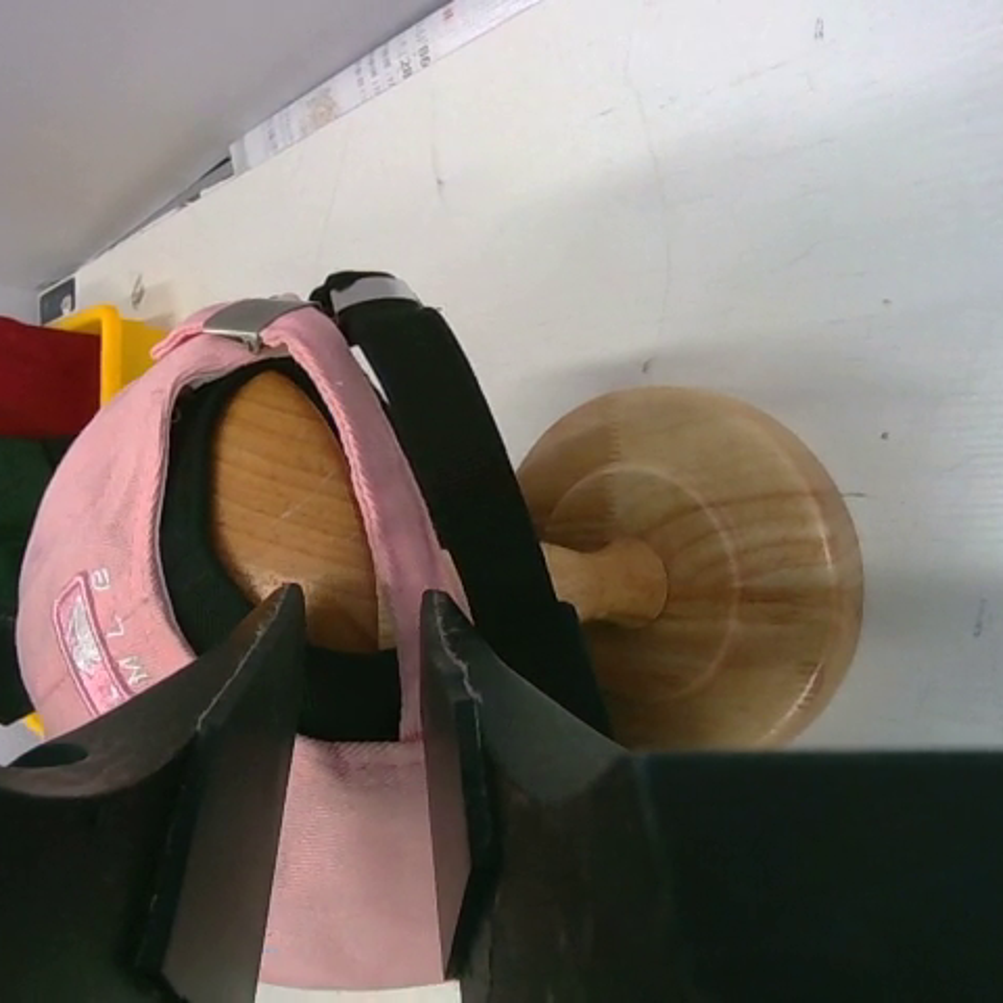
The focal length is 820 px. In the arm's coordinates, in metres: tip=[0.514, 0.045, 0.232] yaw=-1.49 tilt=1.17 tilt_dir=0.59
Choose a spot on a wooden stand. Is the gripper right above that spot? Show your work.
Wooden stand: at (694, 527)
Where the gripper would land: (389, 603)
Offset right in the picture ~ -0.041 m (measured in the arm's xy plane; from this camera angle, the point appears right of the landing spot)
Offset up in the picture ~ 0.020 m
Picture right, in the arm's axes = (cos(yaw), sin(yaw)) = (cos(-1.49), sin(-1.49)) = (0.081, -0.997)
Picture up, in the arm's axes = (-sin(yaw), cos(yaw)) = (0.997, 0.081)
Move = offset right * picture right + offset up * picture up = -0.041 * (0.081, -0.997) + 0.020 * (0.997, 0.081) = (0.017, 0.042) m
New position = tip + move = (0.514, 0.045) + (0.017, 0.042) = (0.531, 0.087) m
Length of the move = sqrt(0.017**2 + 0.042**2) = 0.045 m
Lined up (within 0.02 m)? 0.045 >= 0.02, so no
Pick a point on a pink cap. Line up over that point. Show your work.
Pink cap: at (99, 638)
Where the gripper would land: (389, 603)
Offset right in the picture ~ -0.052 m
Offset up in the picture ~ -0.009 m
Picture right, in the arm's axes = (cos(yaw), sin(yaw)) = (cos(-1.49), sin(-1.49)) = (0.081, -0.997)
Picture up, in the arm's axes = (-sin(yaw), cos(yaw)) = (0.997, 0.081)
Move = offset right * picture right + offset up * picture up = -0.052 * (0.081, -0.997) + (-0.009) * (0.997, 0.081) = (-0.013, 0.051) m
New position = tip + move = (0.514, 0.045) + (-0.013, 0.051) = (0.501, 0.096) m
Length of the move = sqrt((-0.013)**2 + 0.051**2) = 0.053 m
Already lined up (within 0.02 m)? 0.053 >= 0.02, so no
